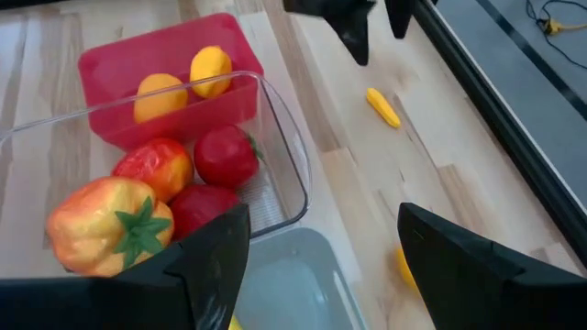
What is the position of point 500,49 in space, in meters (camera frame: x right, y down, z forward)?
(1.171, -0.690, 1.689)

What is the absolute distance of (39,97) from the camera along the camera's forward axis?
387 mm

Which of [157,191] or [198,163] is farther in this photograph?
[198,163]

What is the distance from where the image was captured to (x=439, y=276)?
0.263 ft

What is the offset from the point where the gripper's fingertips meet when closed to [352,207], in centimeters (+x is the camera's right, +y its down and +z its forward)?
(5.2, 2.4, 22.1)

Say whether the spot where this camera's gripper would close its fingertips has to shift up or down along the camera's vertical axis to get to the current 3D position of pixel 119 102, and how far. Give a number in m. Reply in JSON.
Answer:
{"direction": "up", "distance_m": 0.079}

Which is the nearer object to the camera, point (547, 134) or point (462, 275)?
point (462, 275)

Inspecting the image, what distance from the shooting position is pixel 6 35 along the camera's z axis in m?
0.436

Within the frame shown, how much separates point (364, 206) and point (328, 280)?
0.106 meters

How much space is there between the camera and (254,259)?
26.7cm

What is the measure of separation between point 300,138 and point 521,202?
265mm

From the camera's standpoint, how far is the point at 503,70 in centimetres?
161.2

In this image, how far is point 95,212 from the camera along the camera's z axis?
194mm

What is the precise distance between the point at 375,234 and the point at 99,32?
48.7cm

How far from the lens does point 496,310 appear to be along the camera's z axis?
0.061m

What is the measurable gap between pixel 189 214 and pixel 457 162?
0.308 meters

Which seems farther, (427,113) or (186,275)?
(427,113)

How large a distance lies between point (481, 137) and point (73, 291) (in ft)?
1.413

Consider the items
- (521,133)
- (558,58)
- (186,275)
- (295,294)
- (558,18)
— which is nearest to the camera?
(186,275)

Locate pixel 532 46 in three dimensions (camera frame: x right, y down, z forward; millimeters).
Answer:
(1370, -713, 1707)

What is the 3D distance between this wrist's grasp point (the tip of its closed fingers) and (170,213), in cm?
17.2

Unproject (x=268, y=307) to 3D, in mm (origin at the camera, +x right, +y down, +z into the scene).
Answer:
(-27, 132, 281)

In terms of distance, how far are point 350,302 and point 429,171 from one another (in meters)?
0.202

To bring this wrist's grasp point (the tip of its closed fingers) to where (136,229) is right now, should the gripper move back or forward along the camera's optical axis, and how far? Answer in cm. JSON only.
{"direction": "forward", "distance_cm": 10.2}

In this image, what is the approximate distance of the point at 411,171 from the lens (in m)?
0.351

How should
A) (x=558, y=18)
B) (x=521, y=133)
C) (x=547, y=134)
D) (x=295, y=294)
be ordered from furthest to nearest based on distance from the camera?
(x=558, y=18) > (x=547, y=134) > (x=521, y=133) > (x=295, y=294)

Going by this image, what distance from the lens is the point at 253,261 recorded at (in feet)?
0.881
